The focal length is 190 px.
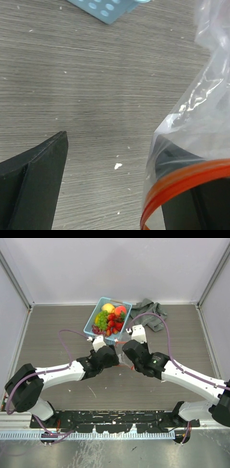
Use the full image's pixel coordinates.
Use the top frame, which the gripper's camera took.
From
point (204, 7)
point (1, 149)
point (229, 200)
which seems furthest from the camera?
point (204, 7)

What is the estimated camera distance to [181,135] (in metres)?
0.285

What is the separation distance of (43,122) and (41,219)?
122mm

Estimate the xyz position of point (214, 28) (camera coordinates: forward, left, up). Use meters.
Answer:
(0.300, -0.159, 0.138)

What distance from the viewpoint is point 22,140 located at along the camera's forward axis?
0.638 ft

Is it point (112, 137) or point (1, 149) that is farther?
point (112, 137)

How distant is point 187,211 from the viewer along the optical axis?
83mm

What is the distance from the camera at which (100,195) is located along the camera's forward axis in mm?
232

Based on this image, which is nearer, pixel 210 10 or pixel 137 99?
pixel 137 99

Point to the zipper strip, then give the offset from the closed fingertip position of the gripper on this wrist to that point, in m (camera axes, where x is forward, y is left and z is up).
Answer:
(198, 175), offset (-0.076, -0.037, -0.006)

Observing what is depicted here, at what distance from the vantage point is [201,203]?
0.070 m

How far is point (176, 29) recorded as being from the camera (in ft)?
0.885

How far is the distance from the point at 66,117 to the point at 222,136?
0.254 meters

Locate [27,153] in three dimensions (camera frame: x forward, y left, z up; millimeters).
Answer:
(99, 47, -20)

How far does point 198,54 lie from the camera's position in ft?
0.946

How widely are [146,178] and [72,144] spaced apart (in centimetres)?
10.9

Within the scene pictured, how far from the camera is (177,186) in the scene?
0.094 m

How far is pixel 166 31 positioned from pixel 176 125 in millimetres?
136
